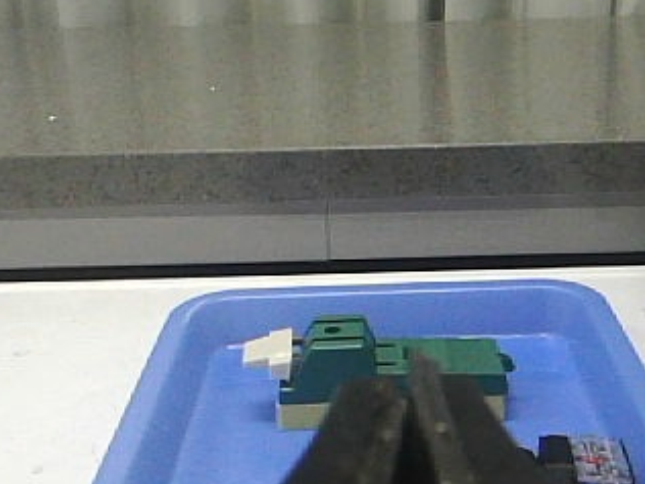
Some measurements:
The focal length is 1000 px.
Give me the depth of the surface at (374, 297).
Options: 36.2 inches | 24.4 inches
24.4 inches
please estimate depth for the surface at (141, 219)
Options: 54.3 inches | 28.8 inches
28.8 inches
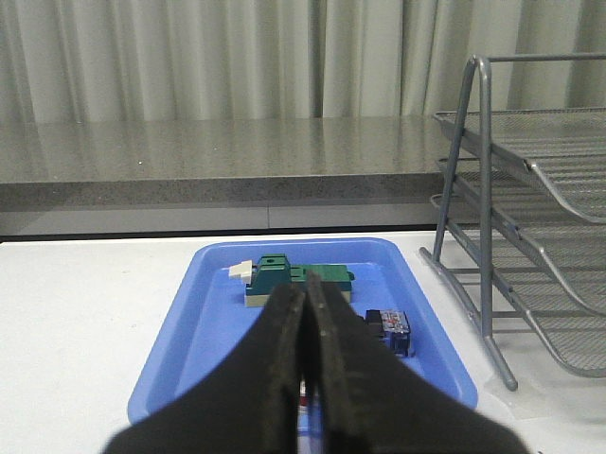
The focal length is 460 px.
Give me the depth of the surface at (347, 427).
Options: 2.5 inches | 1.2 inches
2.5 inches
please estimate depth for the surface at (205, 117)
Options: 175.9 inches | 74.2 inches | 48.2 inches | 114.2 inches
48.2 inches
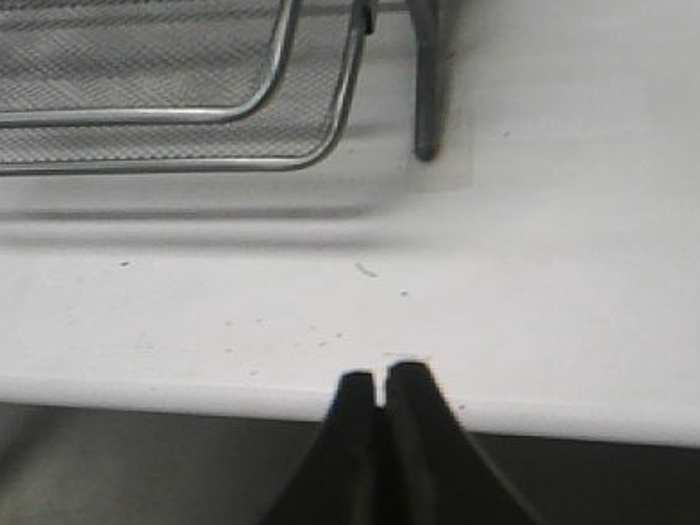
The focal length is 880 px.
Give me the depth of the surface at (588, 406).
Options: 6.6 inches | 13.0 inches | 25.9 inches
13.0 inches
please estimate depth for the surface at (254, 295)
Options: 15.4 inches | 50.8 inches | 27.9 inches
15.4 inches
